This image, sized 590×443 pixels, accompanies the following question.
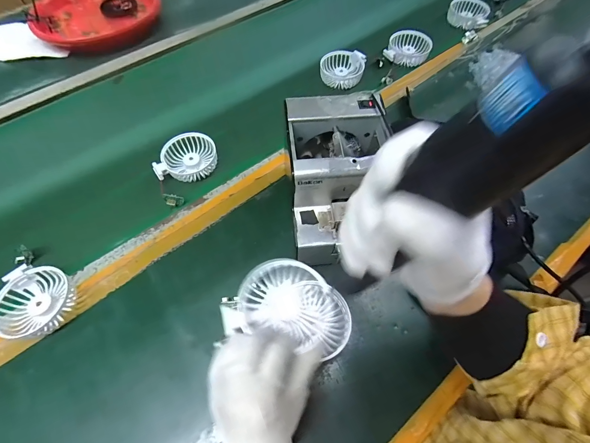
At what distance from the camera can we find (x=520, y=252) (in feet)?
1.283

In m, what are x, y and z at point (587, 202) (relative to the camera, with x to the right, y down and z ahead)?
(0.454, -0.030, 0.460)

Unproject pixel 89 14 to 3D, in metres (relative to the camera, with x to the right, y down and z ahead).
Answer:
(-0.476, -0.478, 0.686)

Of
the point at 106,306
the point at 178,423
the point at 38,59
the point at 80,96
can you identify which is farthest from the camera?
the point at 38,59

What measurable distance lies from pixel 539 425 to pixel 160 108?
75.0 centimetres

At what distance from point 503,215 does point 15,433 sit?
64.1 centimetres

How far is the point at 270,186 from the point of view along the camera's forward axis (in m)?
0.483

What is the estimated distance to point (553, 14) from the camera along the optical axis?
61.8cm

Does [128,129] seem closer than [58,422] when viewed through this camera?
No

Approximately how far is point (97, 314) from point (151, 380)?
120 mm

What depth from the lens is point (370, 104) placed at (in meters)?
0.365

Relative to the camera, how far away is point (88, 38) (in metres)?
0.663

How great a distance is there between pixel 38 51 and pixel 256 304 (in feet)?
2.559

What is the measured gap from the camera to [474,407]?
1.206 ft

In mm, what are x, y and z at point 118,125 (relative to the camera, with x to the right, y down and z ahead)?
(-368, -200, 619)

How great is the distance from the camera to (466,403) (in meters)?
0.373

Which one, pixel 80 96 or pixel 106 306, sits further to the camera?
pixel 80 96

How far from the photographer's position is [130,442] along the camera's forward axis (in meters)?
0.330

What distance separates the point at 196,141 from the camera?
1.686 ft

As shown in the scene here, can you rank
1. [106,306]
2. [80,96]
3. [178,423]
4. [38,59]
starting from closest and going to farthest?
[178,423] < [106,306] < [80,96] < [38,59]

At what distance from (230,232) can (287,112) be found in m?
0.196

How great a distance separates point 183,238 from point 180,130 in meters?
0.327

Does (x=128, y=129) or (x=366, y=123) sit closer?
(x=366, y=123)
